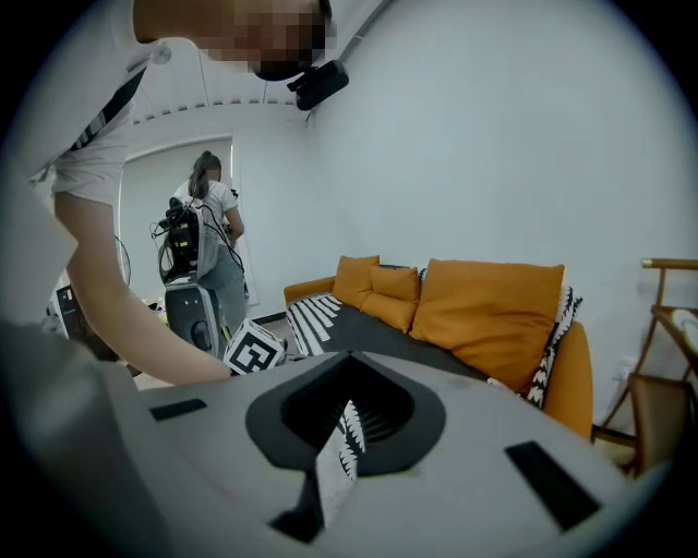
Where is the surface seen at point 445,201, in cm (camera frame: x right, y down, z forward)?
(45.0, -34.4, 68.6)

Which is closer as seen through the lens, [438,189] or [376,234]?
[438,189]

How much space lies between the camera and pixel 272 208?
185.1 cm

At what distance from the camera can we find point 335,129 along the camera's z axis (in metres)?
1.370

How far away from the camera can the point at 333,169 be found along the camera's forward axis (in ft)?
5.078

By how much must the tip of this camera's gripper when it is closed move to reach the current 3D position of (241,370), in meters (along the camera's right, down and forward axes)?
(-0.146, 0.083, 0.078)

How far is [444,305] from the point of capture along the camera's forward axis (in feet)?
1.791

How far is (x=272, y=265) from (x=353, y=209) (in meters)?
1.238

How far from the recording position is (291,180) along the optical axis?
6.262 feet

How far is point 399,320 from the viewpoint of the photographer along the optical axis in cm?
70.6

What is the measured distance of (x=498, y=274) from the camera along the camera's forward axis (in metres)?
0.396

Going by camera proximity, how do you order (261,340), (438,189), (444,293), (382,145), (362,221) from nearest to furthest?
1. (261,340)
2. (444,293)
3. (438,189)
4. (382,145)
5. (362,221)

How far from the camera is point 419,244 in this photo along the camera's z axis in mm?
876

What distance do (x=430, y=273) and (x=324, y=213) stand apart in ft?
5.116

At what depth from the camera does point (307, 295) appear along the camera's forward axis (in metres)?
1.430

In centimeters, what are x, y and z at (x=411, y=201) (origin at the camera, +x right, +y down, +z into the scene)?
(34.3, -40.9, 86.0)

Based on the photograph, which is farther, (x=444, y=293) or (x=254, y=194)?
(x=254, y=194)

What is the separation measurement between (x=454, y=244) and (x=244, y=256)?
2043 mm

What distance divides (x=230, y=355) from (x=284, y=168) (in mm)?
2331

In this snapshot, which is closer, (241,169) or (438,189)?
(438,189)

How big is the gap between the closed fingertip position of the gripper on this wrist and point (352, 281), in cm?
99.5

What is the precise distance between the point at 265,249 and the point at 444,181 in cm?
192.8

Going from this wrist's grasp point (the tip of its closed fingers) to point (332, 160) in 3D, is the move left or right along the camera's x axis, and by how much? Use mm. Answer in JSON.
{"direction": "left", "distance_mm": 197}

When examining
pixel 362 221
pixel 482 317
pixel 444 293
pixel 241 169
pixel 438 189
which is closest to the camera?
pixel 482 317

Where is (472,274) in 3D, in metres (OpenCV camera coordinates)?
(0.401, 0.004, 0.470)

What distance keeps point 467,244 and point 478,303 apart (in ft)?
1.065

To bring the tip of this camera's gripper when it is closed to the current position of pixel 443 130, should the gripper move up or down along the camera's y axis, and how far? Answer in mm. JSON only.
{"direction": "up", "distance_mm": 735}
